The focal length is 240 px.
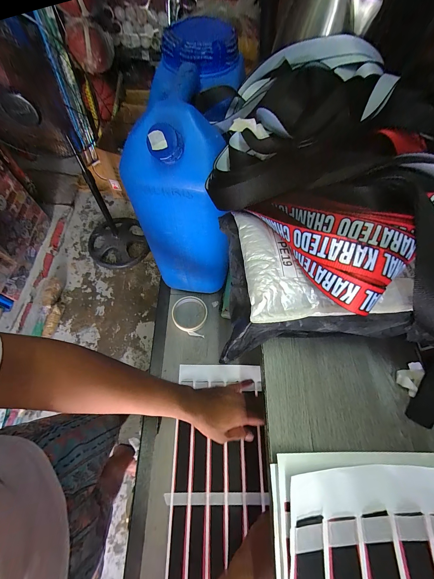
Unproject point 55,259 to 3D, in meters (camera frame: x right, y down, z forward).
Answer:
(-1.084, -0.200, 1.619)

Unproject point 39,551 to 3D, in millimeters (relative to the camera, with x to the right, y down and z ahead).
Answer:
(-257, 380, 349)

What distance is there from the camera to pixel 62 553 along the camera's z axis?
15.06 inches

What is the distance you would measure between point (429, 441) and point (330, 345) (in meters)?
0.14

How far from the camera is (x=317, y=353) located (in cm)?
30.6

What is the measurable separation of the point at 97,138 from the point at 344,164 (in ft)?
7.11

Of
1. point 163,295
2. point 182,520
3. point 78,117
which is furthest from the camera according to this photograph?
point 78,117

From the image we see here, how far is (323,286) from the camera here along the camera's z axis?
0.663 feet

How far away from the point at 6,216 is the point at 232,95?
5.113ft

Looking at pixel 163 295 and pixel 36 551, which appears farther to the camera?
pixel 163 295

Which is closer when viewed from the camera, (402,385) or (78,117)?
(402,385)

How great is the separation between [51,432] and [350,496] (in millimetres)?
558

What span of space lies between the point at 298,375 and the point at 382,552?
233 millimetres

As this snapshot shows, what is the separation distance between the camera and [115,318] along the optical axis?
1.46m

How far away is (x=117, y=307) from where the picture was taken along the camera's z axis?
4.898 ft

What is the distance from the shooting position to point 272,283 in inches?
8.83

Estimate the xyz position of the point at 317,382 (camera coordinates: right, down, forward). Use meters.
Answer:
(0.122, 0.113, 0.291)

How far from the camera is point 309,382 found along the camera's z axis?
0.29m

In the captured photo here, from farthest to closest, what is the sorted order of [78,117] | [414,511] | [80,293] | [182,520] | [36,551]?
1. [78,117]
2. [80,293]
3. [182,520]
4. [36,551]
5. [414,511]

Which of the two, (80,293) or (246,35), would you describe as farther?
(80,293)

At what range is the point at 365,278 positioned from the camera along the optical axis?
0.18 meters

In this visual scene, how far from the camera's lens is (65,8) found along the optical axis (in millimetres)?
1705

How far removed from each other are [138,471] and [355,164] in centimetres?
66.4
